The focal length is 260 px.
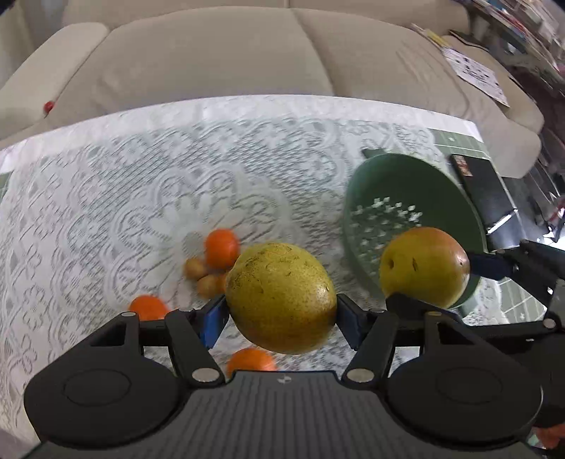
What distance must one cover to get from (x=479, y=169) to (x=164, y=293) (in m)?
0.59

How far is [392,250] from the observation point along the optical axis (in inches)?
6.44

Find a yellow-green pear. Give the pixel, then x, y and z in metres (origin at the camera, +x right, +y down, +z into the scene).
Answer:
(281,297), at (-0.001, 0.027, 0.115)

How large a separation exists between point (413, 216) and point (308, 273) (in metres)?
0.29

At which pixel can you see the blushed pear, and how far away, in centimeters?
(424, 267), 14.5 centimeters

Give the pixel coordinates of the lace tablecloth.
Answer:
[141, 184]

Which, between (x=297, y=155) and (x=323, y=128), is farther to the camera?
(x=323, y=128)

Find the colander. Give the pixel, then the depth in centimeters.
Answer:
[410,212], 35.3 centimeters

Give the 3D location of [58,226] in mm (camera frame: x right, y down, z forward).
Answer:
(-338, -15, 289)

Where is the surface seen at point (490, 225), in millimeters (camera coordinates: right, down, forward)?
(361, -18, 355)

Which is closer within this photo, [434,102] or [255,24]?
[434,102]

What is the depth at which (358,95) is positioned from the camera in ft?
1.67

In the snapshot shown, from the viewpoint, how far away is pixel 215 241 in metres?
0.27

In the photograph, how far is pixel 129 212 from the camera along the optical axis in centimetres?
31.3

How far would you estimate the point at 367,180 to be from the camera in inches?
12.17

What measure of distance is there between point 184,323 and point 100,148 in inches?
16.80

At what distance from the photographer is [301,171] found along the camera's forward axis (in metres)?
0.37

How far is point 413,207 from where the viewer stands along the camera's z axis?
349mm

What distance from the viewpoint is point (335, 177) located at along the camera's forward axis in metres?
0.37

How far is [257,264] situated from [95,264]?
0.914 feet

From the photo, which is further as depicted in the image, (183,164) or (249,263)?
(183,164)
